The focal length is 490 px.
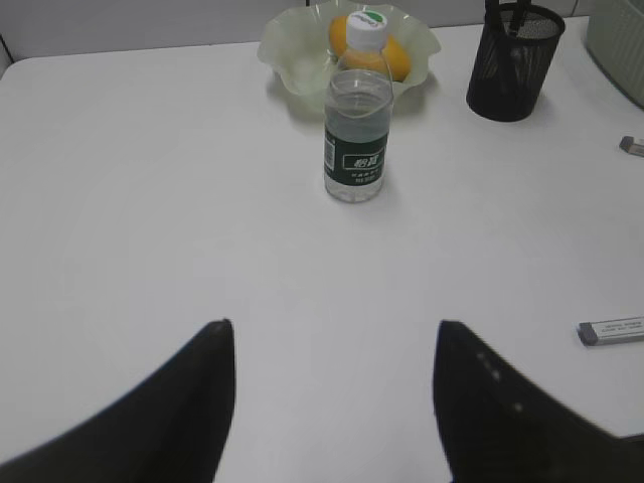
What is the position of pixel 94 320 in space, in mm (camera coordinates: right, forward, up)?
(-180, 393, -76)

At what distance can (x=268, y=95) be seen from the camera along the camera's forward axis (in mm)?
599

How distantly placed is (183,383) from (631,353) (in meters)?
0.398

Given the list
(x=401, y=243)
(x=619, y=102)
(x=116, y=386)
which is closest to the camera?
(x=116, y=386)

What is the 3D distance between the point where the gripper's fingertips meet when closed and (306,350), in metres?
0.265

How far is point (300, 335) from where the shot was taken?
1.267 feet

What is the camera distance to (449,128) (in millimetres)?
560

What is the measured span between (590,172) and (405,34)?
10.69 inches

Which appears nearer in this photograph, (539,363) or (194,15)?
(539,363)

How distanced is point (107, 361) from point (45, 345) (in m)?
0.051

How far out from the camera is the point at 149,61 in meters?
0.643

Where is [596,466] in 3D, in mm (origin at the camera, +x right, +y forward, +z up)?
(35, 64, -31)

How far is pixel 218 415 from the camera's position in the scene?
0.105 metres

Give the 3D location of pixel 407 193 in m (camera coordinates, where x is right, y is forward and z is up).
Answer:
(0.084, 0.490, 0.030)

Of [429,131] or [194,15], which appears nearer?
[429,131]

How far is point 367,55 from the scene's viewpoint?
38.6cm

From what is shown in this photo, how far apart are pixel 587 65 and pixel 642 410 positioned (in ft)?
1.519

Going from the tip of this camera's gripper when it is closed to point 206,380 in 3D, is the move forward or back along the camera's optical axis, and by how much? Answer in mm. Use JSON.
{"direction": "back", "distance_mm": 23}

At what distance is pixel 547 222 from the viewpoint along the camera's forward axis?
0.467 meters

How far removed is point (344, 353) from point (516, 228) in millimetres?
206

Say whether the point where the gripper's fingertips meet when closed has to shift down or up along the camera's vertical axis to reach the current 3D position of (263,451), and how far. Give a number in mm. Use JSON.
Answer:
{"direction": "down", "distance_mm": 115}

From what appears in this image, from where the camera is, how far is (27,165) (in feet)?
1.679

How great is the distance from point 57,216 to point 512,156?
458mm

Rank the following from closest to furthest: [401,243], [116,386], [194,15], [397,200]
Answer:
1. [116,386]
2. [401,243]
3. [397,200]
4. [194,15]

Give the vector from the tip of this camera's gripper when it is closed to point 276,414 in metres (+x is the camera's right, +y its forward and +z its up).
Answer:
(-0.035, 0.226, -0.097)

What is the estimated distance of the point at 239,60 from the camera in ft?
2.128
